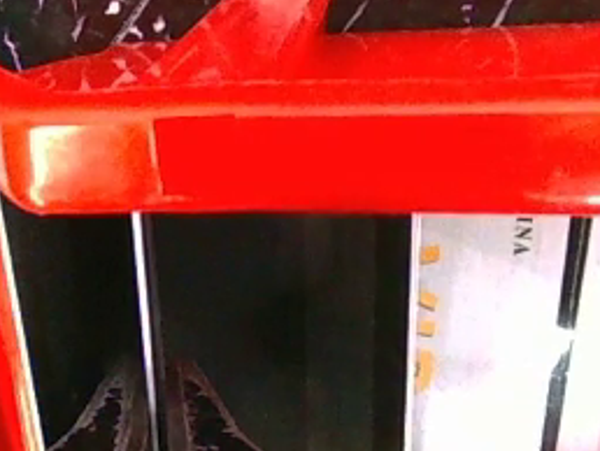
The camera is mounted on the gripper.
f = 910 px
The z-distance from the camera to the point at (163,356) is 4.8 inches.
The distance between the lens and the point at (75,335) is 4.9 inches.
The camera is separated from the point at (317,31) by 5.2 inches.
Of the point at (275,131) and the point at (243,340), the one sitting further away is the point at (243,340).
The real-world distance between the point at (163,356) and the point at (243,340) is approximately 0.4 inches.
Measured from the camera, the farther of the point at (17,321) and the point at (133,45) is the point at (133,45).
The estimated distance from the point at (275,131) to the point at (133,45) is 3.3 inches.
